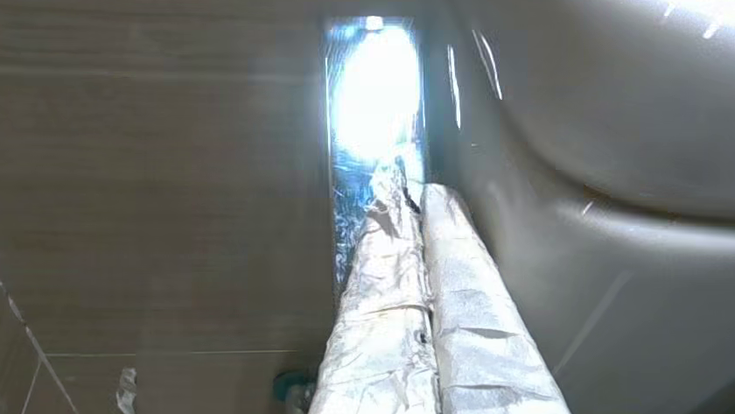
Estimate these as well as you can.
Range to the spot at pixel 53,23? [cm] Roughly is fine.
31 cm.
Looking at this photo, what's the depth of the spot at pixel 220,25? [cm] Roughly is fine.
It's about 32 cm away.
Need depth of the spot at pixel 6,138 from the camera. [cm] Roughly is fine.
36 cm from the camera.
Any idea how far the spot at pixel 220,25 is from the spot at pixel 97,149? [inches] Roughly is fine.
The distance is about 5 in.
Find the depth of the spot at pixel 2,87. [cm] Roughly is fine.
Close to 33 cm.
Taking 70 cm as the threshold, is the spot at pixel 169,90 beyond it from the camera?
nope
